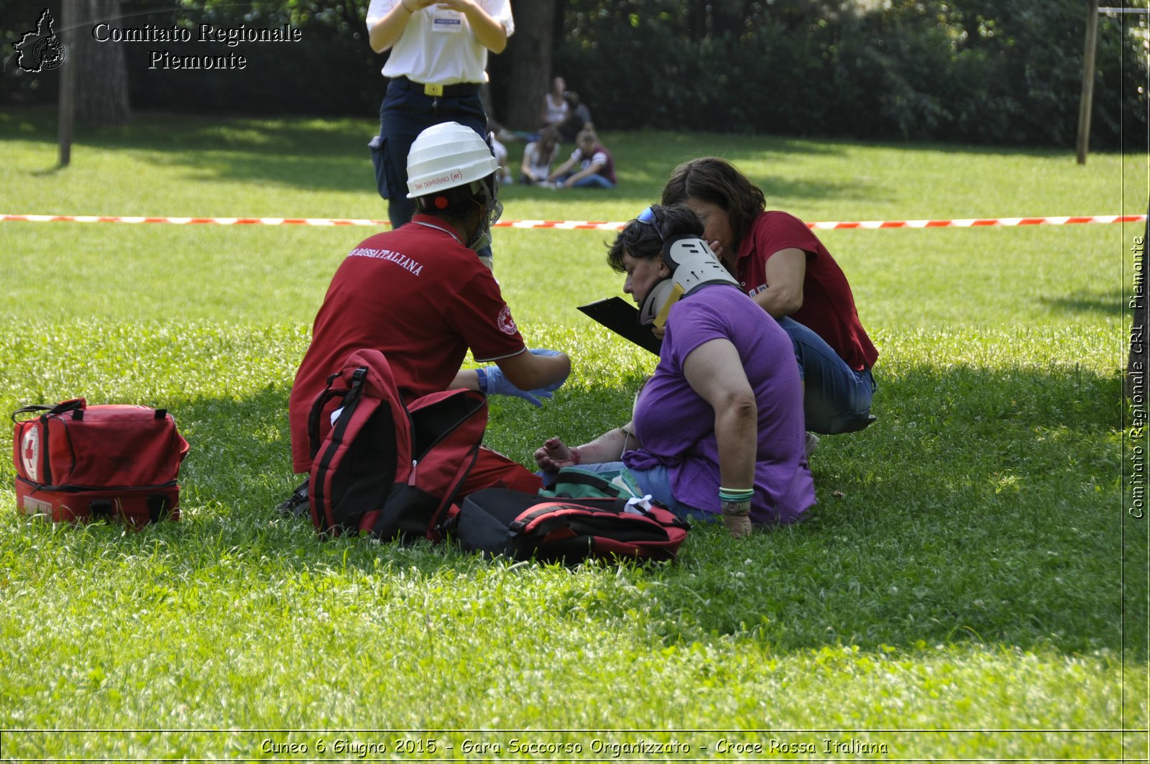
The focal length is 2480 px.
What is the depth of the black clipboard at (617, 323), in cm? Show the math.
Edges: (580, 306), (659, 353)
True size: about 38.1 cm
Size in pixels = sqrt((659 - 580)^2 + (353 - 306)^2) = 92 px
Depth = focal length * true size / size in pixels = 2480 * 38.1 / 92 = 1027.0 cm
